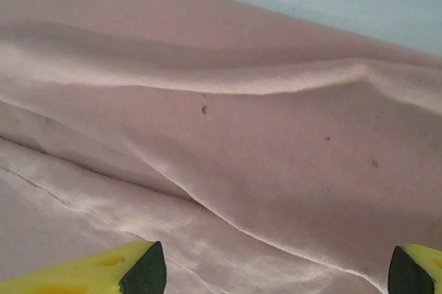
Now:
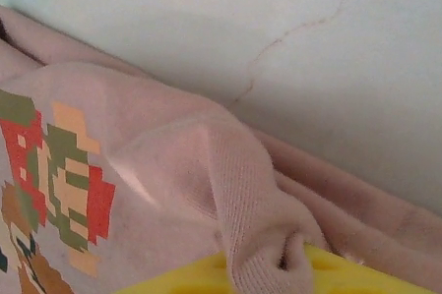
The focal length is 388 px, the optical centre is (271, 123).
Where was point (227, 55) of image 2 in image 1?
out of view
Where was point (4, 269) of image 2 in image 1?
out of view
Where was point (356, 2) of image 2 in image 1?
out of view
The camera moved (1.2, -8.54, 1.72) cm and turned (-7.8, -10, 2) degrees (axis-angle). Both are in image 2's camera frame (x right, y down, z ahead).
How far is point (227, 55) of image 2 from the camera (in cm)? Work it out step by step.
Same point in image 1: out of view, so can't triangulate
Depth: about 15.4 cm
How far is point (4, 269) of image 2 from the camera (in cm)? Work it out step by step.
Same point in image 1: out of view, so can't triangulate
Depth: about 28.8 cm
